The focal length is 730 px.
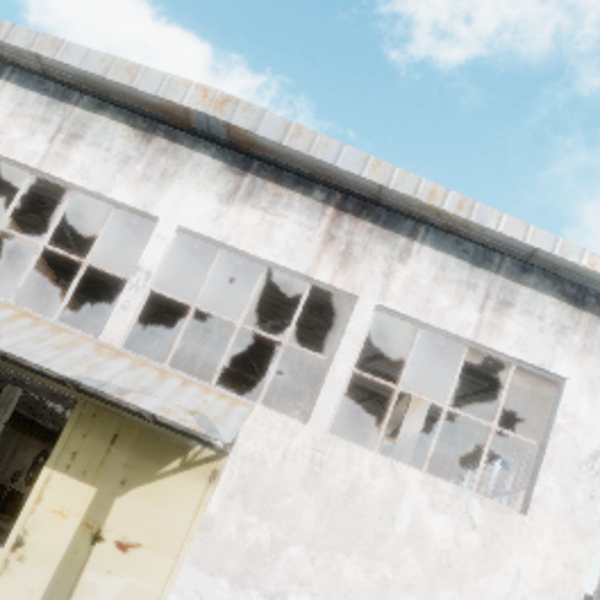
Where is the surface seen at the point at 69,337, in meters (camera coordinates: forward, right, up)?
(12.82, -4.05, -0.68)

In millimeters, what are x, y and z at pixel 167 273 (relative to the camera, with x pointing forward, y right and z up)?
(24486, -4447, 850)

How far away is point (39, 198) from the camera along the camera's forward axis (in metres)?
22.0

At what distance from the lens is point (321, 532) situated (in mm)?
12243

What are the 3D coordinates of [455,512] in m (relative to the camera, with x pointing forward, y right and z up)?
(12.44, 2.69, -3.68)

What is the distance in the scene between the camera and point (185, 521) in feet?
40.1

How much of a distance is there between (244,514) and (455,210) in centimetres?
672

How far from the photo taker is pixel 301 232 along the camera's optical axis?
554 inches

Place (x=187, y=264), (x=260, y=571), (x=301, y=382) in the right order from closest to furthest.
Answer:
1. (x=260, y=571)
2. (x=187, y=264)
3. (x=301, y=382)

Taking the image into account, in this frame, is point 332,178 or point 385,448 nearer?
point 332,178

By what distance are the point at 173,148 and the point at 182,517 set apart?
7092 millimetres

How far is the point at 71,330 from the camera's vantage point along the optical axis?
43.1ft

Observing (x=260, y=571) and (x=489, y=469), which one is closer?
(x=260, y=571)

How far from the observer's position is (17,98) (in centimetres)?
1480

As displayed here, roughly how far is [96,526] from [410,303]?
6.82 meters

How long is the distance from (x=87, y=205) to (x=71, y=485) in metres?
11.0

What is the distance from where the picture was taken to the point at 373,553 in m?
12.2

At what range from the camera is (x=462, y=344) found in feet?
44.8

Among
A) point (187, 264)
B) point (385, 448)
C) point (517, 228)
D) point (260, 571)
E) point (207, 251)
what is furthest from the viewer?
point (385, 448)

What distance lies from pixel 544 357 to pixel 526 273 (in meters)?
1.67

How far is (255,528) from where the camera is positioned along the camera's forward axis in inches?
481

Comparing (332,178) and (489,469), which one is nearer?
(332,178)

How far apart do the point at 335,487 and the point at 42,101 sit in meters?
9.57
